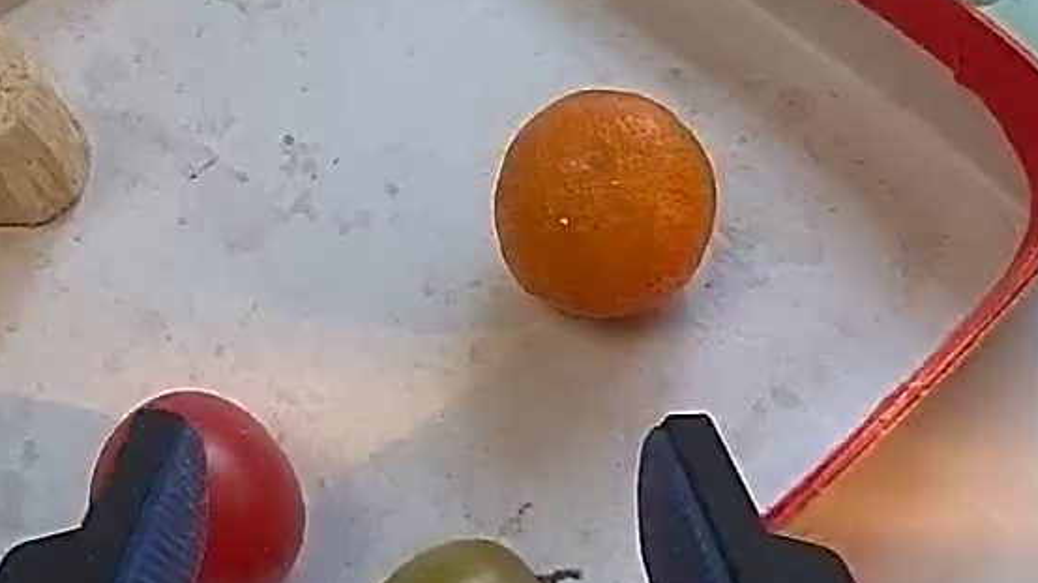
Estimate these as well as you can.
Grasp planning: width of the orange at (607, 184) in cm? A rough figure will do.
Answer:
Approx. 3cm.
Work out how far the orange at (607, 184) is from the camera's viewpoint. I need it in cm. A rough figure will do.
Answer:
Approx. 17cm.
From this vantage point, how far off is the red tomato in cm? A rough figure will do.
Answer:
Approx. 15cm.
